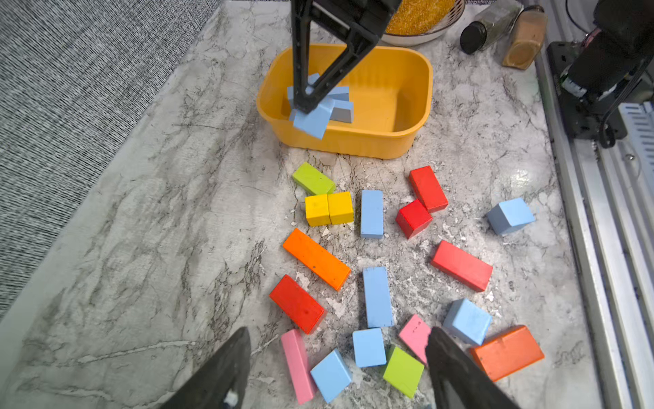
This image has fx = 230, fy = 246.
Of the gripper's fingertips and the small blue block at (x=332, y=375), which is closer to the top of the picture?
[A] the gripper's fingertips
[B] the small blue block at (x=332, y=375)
[A] the gripper's fingertips
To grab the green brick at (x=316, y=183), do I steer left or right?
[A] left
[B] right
[A] left
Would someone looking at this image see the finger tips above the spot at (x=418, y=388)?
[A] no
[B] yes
[B] yes
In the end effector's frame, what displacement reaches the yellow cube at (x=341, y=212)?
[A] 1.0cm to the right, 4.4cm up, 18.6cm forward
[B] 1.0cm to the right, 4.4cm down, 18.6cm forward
[B] 1.0cm to the right, 4.4cm down, 18.6cm forward
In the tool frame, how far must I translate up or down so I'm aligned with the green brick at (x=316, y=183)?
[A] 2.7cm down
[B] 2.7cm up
[A] 2.7cm down
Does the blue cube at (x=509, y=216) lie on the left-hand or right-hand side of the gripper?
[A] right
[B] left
[A] right
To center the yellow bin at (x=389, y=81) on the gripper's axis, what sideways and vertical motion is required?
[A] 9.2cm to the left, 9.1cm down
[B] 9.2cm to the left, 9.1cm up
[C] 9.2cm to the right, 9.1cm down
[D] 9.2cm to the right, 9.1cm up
[D] 9.2cm to the right, 9.1cm up
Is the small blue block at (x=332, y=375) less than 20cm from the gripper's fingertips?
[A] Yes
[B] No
[A] Yes
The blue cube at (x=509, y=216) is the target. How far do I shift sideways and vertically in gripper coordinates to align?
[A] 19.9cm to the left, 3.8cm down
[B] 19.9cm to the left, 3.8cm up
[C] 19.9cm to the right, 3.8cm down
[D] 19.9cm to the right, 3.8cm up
[C] 19.9cm to the right, 3.8cm down
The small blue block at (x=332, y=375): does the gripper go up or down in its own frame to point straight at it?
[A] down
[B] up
[A] down
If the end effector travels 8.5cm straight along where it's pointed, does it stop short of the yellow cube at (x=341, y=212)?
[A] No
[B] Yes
[B] Yes
